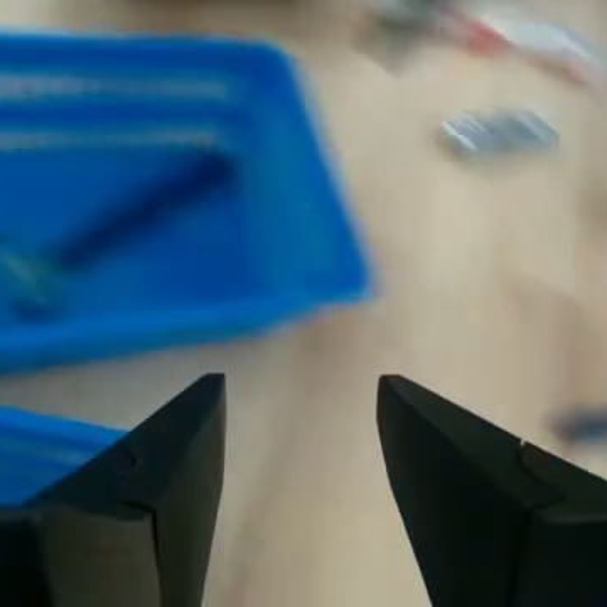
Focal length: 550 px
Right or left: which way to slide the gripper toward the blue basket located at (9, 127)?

Left.

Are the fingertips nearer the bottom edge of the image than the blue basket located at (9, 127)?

Yes.

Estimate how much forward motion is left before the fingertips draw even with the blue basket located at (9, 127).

About 5.2 inches.

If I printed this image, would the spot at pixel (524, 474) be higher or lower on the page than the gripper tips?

Lower.

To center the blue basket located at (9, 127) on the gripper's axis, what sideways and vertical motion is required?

Left by 4.3 inches, up by 1.9 inches.

